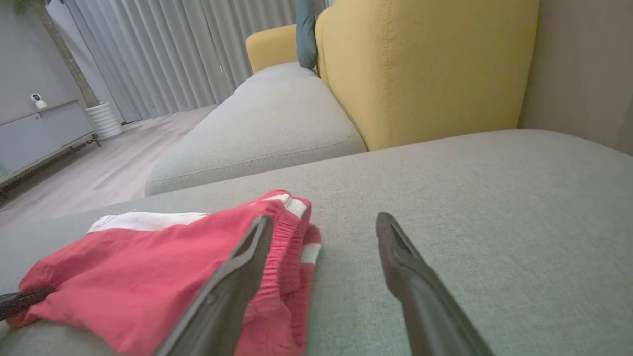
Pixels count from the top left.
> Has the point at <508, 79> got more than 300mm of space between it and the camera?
yep
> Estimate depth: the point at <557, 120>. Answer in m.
0.468m or so.
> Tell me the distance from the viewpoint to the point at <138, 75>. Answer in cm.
It's about 344.1cm away.
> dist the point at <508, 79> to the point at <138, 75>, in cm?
414.2cm or so.
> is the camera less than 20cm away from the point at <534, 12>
nope
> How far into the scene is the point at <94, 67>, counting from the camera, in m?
Estimated at 3.259m.
